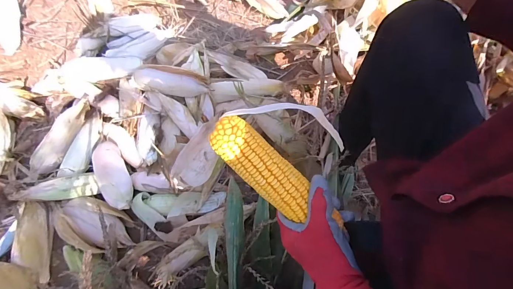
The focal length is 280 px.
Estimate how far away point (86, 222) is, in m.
0.624
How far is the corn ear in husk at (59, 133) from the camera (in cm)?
77.6
